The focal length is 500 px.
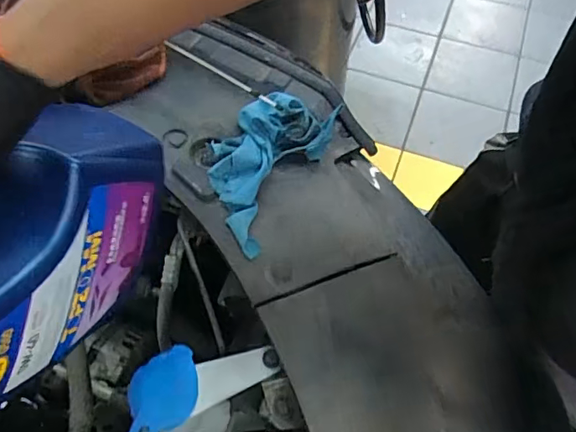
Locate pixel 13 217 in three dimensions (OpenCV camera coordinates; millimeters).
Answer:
(-174, 1, 314)

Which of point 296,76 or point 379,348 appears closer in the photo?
point 379,348

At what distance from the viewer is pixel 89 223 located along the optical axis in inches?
13.91

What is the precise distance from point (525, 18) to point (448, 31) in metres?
0.403

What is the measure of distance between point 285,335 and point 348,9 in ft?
4.184

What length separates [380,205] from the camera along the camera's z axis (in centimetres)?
53.5

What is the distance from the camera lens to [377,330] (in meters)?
0.433

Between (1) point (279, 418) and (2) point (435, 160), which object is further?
(2) point (435, 160)

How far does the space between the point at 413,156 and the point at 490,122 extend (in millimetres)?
315

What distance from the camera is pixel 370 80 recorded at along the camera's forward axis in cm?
199.3

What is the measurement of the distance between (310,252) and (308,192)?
0.072 metres

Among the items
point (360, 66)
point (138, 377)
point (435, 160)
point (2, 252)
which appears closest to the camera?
point (2, 252)

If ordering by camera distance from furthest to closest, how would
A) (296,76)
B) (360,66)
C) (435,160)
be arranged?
(360,66), (435,160), (296,76)

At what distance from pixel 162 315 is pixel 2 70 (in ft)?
1.405

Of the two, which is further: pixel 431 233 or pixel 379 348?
pixel 431 233

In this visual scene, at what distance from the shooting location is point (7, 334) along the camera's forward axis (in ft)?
1.057

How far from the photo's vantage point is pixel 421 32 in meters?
2.190

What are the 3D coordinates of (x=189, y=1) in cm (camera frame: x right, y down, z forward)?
(-5.9, -12.8, 28.5)

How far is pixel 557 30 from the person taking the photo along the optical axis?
220.2 centimetres

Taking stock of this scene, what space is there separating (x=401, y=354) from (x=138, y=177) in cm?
25.3

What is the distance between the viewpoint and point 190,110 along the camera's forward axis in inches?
23.08

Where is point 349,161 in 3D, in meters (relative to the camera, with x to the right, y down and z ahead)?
(0.071, -0.065, 0.588)

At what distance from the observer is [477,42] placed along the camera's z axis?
217.2 centimetres
